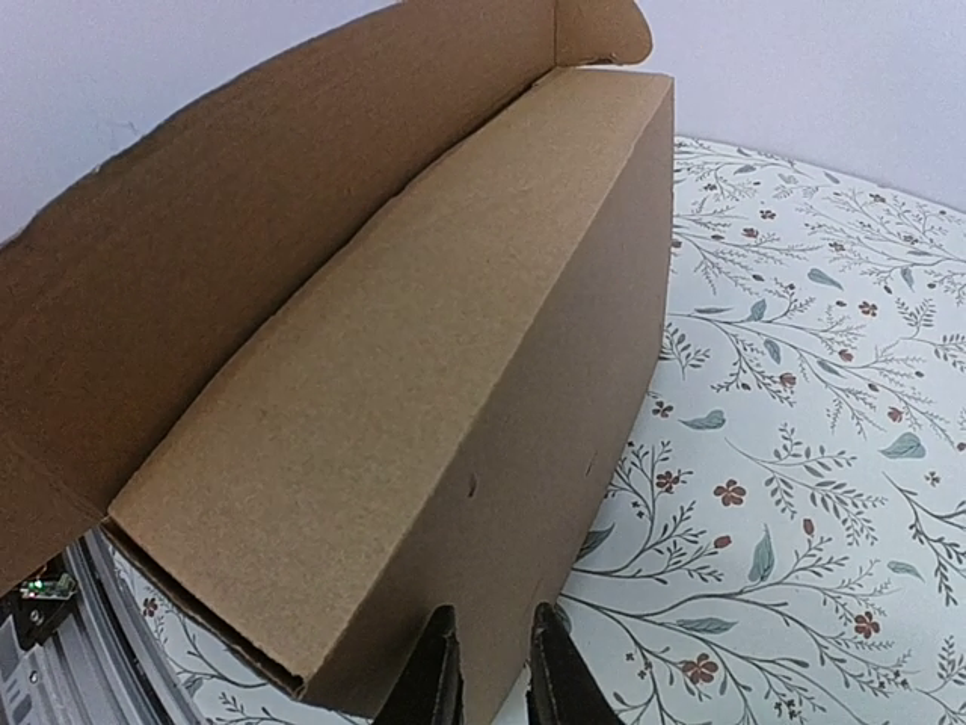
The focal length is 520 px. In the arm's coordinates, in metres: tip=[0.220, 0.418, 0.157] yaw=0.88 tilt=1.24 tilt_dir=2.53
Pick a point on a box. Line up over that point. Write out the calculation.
Box: pixel (370, 449)
Spot straight below the gripper: (563, 706)
Offset right in the image ≈ -0.013 m
Offset up in the image ≈ 0.020 m
Image right, in the arm's axes = (cos(yaw), sin(yaw)) = (cos(0.88), sin(0.88)) = (0.637, 0.771)
Image up, in the arm's axes = (-sin(yaw), cos(yaw)) = (-0.771, 0.637)
Move = offset right × image right + offset up × image up = -0.013 × (0.637, 0.771) + 0.020 × (-0.771, 0.637) = (-0.024, 0.003) m
Target = tip + move = (0.220, 0.418) + (-0.024, 0.003) = (0.196, 0.421) m
Length of the move = √((-0.024)² + 0.003²) = 0.024 m
Lined up before moving (within 0.02 m)? 0.024 ≥ 0.02, so no
